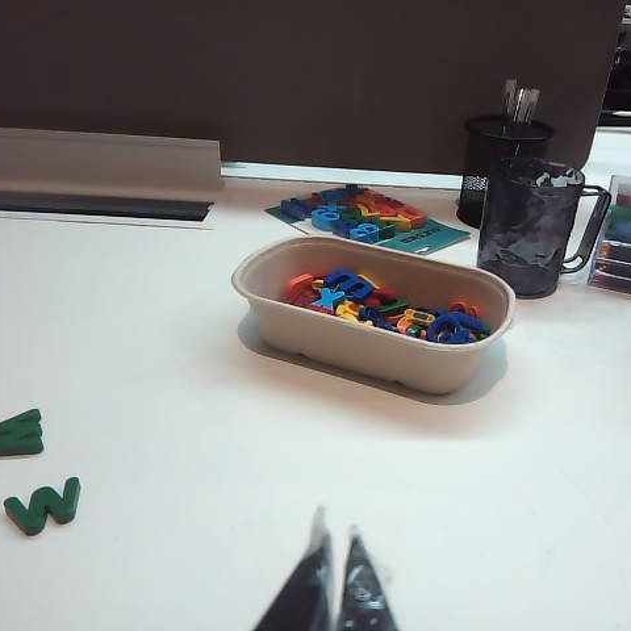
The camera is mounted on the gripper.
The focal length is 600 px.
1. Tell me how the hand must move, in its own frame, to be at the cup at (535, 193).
Right by 110 mm, down by 79 mm, forward by 377 mm.
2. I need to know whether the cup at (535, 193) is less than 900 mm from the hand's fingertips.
Yes.
